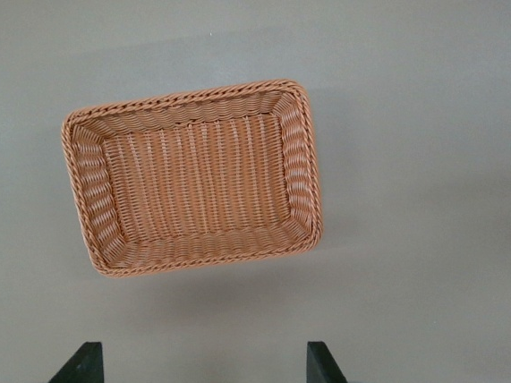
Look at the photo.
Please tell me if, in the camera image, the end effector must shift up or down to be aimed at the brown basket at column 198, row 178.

up

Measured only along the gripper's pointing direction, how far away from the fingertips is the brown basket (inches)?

15.1 inches

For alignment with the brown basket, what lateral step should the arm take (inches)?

1.4 inches to the left

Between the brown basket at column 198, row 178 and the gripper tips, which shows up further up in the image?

the brown basket at column 198, row 178

